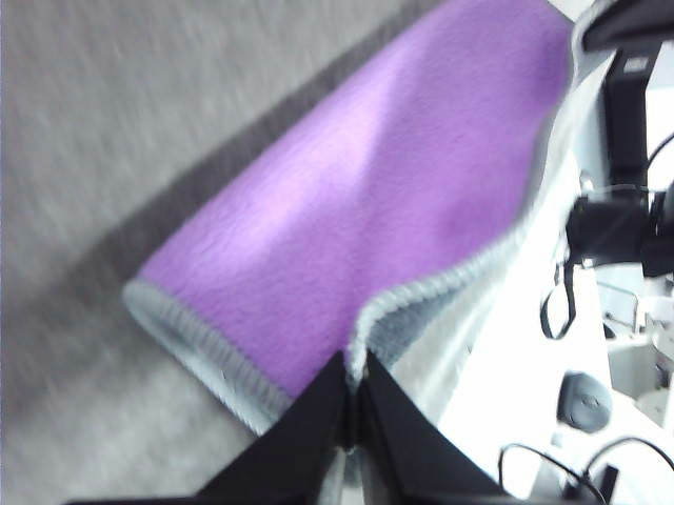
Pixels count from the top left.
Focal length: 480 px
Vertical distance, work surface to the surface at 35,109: 0.000 m
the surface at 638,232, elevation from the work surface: 0.063 m
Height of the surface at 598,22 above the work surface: 0.068 m
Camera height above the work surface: 0.135 m
